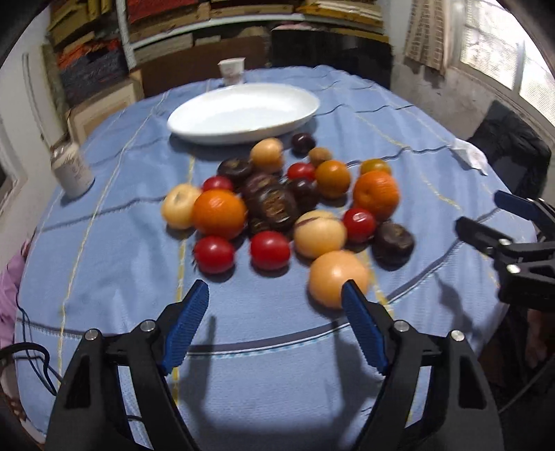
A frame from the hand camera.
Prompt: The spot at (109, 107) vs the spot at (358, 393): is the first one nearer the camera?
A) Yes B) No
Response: B) No

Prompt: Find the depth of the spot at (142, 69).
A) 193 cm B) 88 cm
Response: B) 88 cm

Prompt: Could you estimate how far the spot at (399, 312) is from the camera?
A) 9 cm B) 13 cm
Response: B) 13 cm

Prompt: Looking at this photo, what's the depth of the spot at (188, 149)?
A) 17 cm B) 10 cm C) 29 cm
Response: C) 29 cm

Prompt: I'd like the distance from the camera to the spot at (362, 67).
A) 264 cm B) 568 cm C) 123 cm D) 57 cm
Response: C) 123 cm

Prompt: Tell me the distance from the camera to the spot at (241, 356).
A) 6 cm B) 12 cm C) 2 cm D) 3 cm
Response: B) 12 cm

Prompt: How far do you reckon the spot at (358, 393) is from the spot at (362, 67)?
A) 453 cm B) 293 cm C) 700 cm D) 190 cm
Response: D) 190 cm

